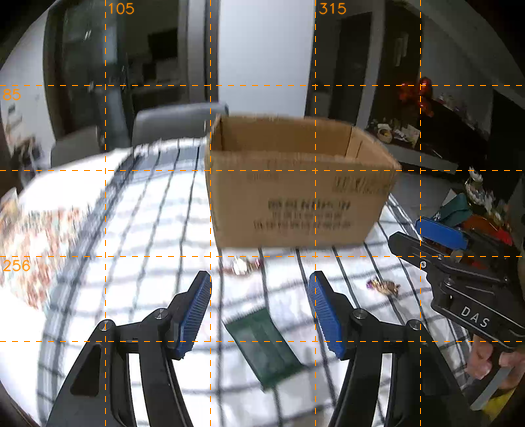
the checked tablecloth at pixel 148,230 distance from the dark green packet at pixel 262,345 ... 0.258 metres
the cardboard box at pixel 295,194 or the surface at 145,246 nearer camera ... The cardboard box at pixel 295,194
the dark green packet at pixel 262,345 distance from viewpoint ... 0.187 metres
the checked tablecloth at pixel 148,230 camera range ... 0.308 metres
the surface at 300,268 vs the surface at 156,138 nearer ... The surface at 300,268
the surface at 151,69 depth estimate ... 2.375 metres
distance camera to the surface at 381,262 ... 0.278 metres
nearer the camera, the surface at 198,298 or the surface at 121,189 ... The surface at 198,298
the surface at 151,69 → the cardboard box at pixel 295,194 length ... 3.930 metres
